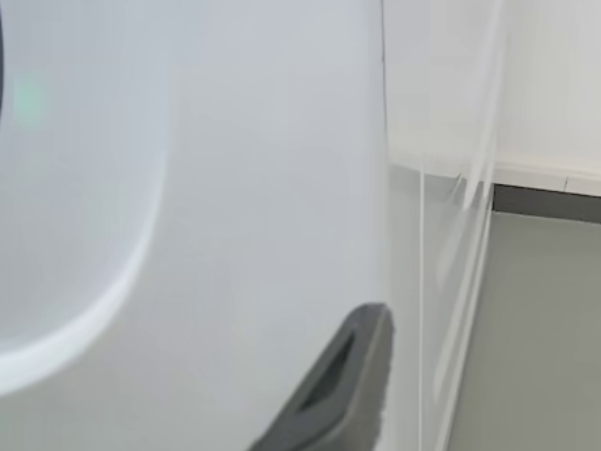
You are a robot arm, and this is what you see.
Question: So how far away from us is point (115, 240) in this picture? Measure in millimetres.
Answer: It's roughly 301 mm from the lens.

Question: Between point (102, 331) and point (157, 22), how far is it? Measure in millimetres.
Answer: Somewhere around 146 mm.

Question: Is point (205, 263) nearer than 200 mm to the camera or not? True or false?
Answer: False.

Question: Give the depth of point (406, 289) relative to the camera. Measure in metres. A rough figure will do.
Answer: I'd estimate 0.28 m.

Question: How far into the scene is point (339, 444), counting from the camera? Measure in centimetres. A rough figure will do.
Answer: The depth is 8 cm.

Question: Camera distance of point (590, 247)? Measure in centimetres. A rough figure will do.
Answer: 81 cm, roughly.

